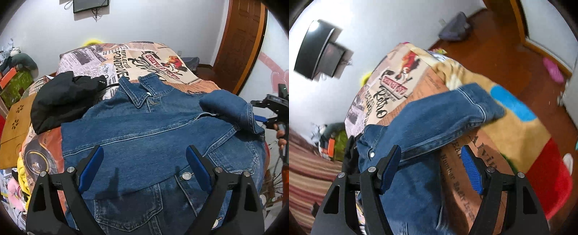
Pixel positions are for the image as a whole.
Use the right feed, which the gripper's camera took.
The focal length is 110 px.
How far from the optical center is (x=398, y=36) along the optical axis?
1034 millimetres

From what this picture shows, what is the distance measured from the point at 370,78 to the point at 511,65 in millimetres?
1022

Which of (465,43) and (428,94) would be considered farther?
(465,43)

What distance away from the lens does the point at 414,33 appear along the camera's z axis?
107.7 cm

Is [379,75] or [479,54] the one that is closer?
[379,75]

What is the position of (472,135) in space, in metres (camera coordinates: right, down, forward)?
(0.065, 0.024, 0.160)

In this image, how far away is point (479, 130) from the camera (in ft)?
0.522

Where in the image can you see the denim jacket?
[415,126]

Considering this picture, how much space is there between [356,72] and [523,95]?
1727 millimetres

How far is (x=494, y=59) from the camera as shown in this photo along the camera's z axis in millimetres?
729

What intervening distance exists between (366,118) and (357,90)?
45.69 inches

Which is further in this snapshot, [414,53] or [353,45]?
[353,45]

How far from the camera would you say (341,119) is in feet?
4.737

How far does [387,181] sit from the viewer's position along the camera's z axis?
0.232ft

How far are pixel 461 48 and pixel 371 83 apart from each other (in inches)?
38.42

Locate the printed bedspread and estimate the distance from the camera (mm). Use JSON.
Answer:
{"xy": [401, 75], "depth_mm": 472}

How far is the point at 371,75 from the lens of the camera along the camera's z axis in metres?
0.599

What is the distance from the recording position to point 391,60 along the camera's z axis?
0.555 m

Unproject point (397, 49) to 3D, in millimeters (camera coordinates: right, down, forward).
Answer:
(-199, -425, 561)
